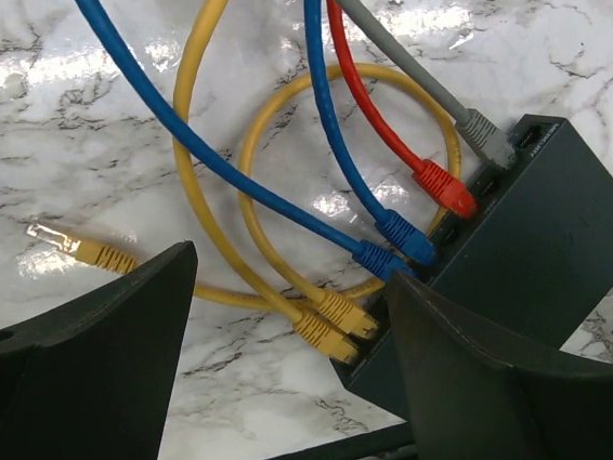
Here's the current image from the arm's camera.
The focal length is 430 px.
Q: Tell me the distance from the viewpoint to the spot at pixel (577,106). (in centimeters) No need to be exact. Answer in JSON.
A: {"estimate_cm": 22}
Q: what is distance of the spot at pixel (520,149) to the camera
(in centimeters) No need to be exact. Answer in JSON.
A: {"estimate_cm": 20}
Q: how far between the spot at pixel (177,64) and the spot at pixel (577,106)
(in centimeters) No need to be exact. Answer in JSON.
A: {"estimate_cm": 20}
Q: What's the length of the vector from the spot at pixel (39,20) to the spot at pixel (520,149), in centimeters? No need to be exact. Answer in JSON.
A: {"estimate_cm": 21}
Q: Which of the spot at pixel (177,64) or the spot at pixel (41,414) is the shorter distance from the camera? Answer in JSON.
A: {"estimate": "spot at pixel (41,414)"}
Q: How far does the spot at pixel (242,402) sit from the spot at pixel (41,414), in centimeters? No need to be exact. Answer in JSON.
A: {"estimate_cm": 17}
